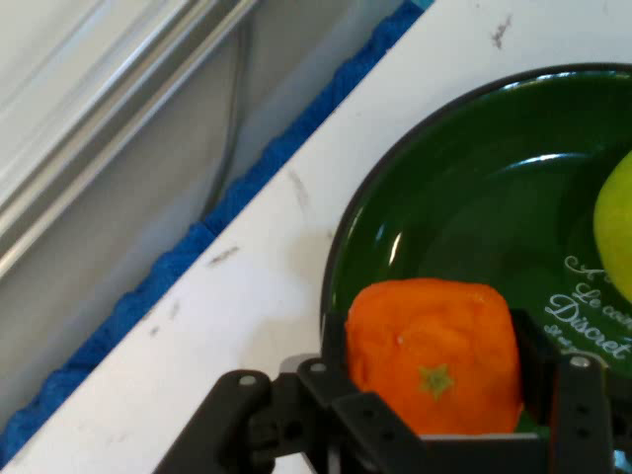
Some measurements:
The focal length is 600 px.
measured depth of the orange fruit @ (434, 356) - 15.4 cm
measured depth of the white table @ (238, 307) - 31.4 cm
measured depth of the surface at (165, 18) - 37.9 cm
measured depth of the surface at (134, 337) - 32.4 cm
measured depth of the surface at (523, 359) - 15.9 cm
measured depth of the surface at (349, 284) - 27.9 cm
